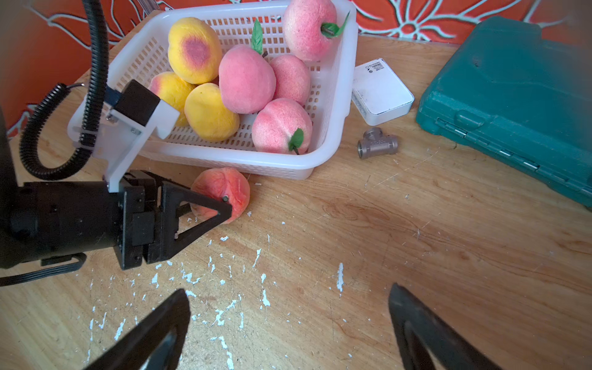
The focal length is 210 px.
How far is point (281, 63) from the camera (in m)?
0.30
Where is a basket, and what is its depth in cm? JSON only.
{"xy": [246, 80], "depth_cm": 24.7}
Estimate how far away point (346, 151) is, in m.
0.31
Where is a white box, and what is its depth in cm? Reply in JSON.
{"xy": [381, 91], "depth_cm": 31.8}
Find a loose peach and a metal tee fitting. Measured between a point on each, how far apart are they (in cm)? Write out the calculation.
Loose peach: at (220, 183), depth ≈ 24.2 cm
Metal tee fitting: at (378, 145), depth ≈ 27.8 cm
Offset across the image ≈ 20.5 cm
Depth offset = 27.8 - 24.2 = 3.6 cm
Straight-line distance = sqrt(offset across the image^2 + depth offset^2) = sqrt(20.5^2 + 3.6^2) = 20.8 cm
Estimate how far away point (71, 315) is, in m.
0.27
